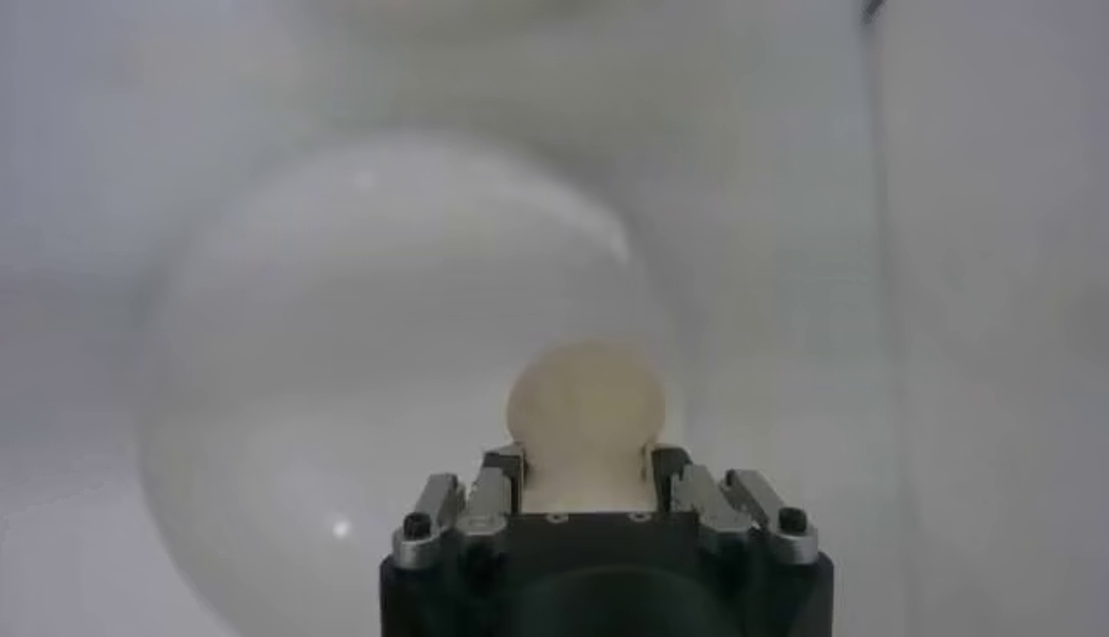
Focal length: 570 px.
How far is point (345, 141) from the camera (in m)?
0.345
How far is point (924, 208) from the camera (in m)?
0.408
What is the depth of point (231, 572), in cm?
31.9
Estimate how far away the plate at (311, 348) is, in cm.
32.8
